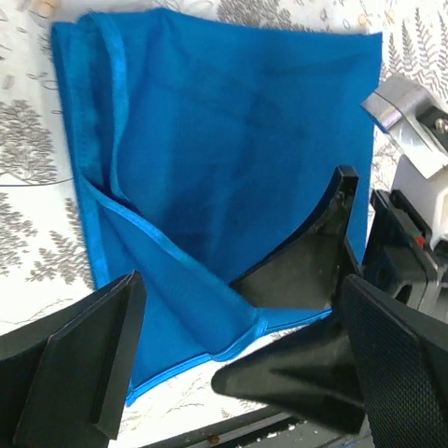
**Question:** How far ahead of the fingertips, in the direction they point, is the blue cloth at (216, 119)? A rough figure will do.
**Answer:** About 6 inches

